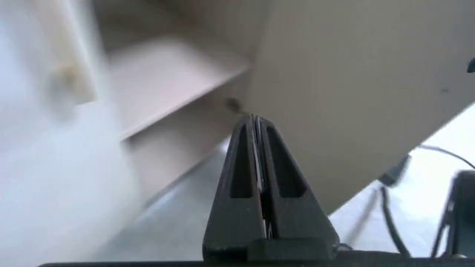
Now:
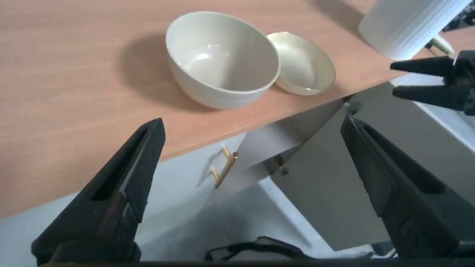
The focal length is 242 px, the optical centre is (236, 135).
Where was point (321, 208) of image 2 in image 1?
[345, 166]
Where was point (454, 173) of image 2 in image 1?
out of view
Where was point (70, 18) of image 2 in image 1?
out of view
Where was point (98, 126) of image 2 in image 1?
out of view
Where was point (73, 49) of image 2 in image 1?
out of view
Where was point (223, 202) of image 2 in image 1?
hidden
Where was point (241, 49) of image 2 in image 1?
out of view
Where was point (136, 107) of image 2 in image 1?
out of view
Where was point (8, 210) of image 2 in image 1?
out of view
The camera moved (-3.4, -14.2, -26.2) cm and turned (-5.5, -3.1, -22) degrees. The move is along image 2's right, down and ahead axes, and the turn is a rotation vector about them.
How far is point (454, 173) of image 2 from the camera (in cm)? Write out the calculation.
Match in image 1: out of view, so can't triangulate
Estimated depth ≈ 53.1 cm
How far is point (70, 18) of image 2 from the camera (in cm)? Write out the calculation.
Match in image 1: out of view, so can't triangulate
Estimated depth ≈ 30.8 cm
